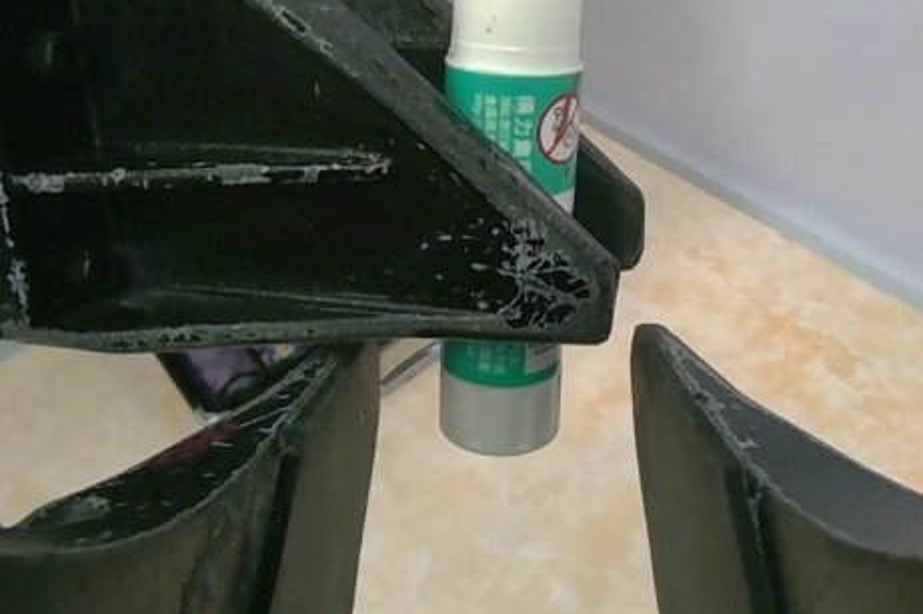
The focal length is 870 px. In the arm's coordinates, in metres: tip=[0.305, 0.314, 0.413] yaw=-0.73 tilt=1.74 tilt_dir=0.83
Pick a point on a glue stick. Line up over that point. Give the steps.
Glue stick: at (509, 139)
Going straight down, the gripper lands at: (506, 343)
Error right in the picture ≈ 0.003 m
Error up in the picture ≈ -0.003 m
Picture right, in the arm's axes = (cos(yaw), sin(yaw)) = (cos(-0.73), sin(-0.73)) = (0.745, -0.667)
Picture up, in the arm's axes = (-sin(yaw), cos(yaw)) = (0.667, 0.745)
Move = error right × picture right + error up × picture up = 0.003 × (0.745, -0.667) + (-0.003) × (0.667, 0.745) = (0.000, -0.004) m
Goal = tip + move = (0.305, 0.314) + (0.000, -0.004) = (0.305, 0.310) m
Distance to move = √(0.000² + (-0.004)²) = 0.004 m
Lined up already (within 0.02 m)? 0.004 < 0.02, so yes
